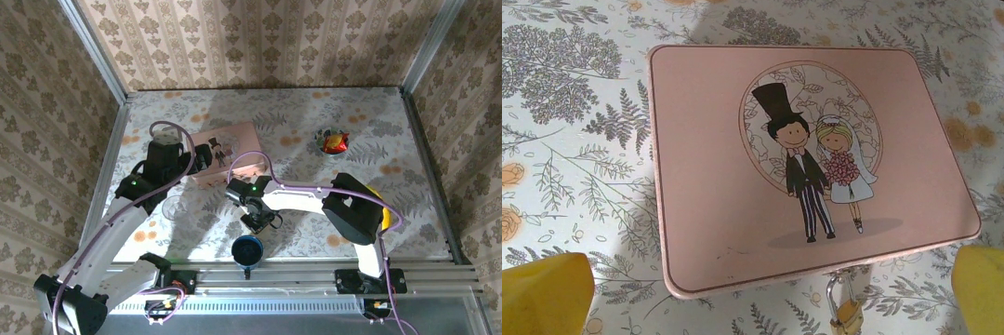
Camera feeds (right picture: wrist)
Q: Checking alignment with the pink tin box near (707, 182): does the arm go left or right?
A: Left
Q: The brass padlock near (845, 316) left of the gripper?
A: No
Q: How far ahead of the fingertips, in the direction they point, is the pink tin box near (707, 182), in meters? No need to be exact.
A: 0.13 m
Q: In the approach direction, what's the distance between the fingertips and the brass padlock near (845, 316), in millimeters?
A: 126 mm
